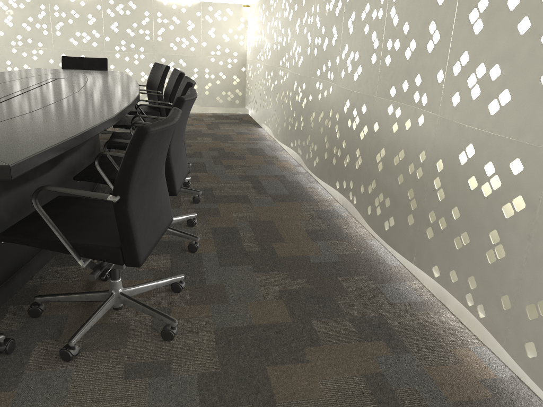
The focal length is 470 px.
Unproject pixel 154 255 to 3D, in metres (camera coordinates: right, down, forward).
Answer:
(-0.56, 0.25, 2.25)

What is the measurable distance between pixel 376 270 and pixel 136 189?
1.26 meters

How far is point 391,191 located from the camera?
88.3 inches

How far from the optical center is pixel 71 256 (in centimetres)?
154

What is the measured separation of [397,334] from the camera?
174cm

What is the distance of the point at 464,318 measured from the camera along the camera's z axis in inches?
72.0

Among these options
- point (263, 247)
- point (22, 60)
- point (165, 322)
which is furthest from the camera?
point (22, 60)

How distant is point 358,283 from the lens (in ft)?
6.86

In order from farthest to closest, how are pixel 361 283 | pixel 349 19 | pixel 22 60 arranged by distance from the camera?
pixel 22 60, pixel 349 19, pixel 361 283

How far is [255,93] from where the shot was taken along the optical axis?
18.5ft

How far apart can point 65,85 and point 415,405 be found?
2781mm

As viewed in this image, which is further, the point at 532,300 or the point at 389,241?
the point at 389,241

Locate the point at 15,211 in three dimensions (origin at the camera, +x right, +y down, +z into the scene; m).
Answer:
(-1.00, 0.03, 1.84)

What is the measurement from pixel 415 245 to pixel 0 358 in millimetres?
1614

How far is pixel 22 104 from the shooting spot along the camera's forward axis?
2.20m

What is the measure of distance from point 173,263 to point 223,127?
11.5 ft

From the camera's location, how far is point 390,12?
7.29 ft

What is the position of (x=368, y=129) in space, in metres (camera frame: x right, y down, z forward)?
(0.51, -0.39, 2.49)

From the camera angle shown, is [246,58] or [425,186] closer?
[425,186]

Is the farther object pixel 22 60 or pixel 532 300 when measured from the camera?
pixel 22 60

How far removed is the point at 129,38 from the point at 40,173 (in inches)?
173

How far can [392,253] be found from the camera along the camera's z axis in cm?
241

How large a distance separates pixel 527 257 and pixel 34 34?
5.98 metres
